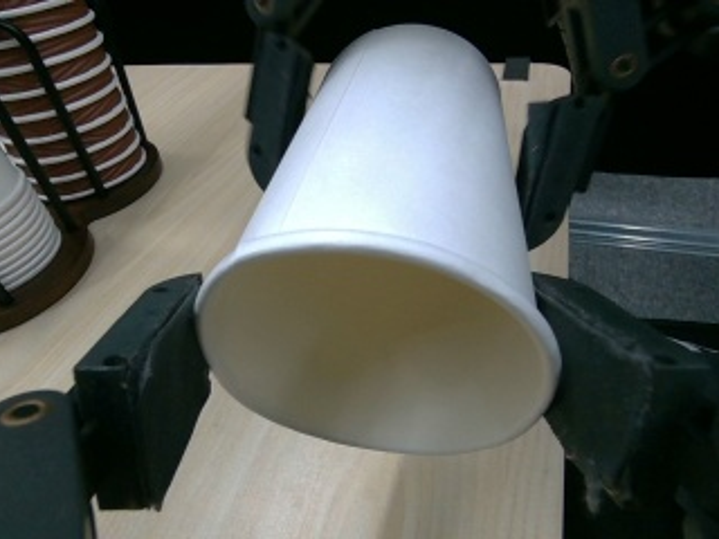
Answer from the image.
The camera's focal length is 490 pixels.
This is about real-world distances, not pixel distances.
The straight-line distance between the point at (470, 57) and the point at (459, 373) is 0.08 m.
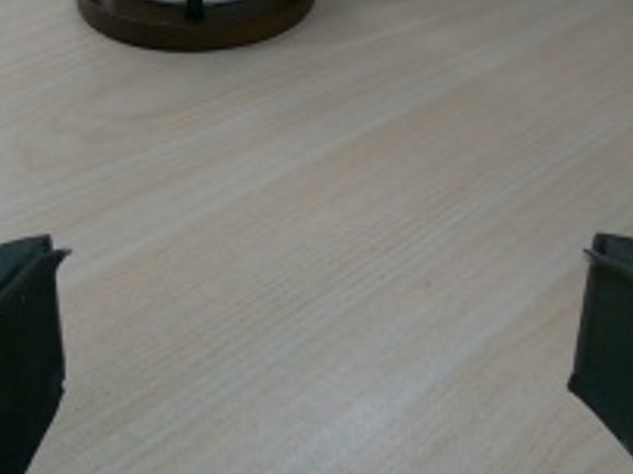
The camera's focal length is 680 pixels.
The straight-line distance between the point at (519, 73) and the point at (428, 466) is 0.17 m.
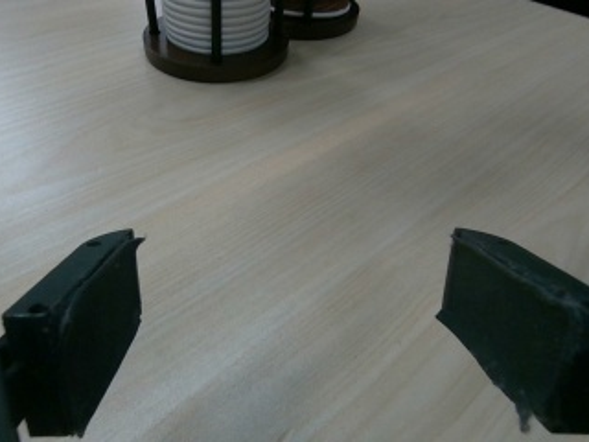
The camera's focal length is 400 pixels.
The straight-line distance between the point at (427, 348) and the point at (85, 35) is 0.32 m.
